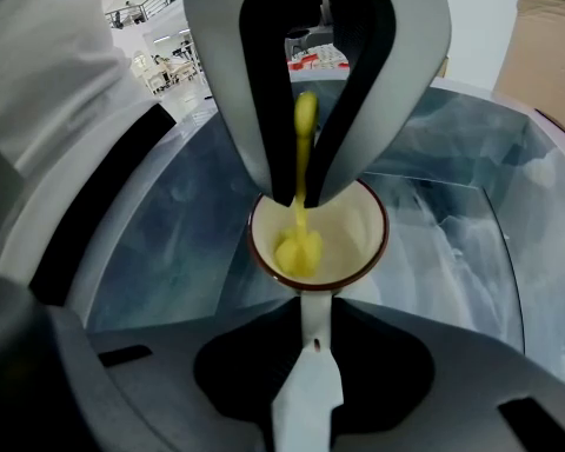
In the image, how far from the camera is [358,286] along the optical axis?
0.518ft

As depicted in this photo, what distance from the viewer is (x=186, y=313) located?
0.451 ft

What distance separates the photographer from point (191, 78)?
8.059 feet

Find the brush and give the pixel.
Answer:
(297, 250)

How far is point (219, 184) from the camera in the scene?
0.541 feet

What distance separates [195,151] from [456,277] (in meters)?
0.276

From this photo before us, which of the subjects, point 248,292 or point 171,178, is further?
point 248,292

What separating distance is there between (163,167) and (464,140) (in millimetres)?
299

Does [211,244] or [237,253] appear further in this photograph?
[237,253]

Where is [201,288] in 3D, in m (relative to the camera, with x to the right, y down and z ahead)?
(-0.073, 0.056, 0.155)

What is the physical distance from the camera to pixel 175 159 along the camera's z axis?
117 mm

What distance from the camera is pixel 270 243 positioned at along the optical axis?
4.57 inches

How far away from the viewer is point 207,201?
0.507ft

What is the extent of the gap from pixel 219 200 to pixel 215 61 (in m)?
0.129

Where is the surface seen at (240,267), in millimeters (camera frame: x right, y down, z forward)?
(-46, 45, 194)

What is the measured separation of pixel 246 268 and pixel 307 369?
114mm

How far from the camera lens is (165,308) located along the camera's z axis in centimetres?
11.8
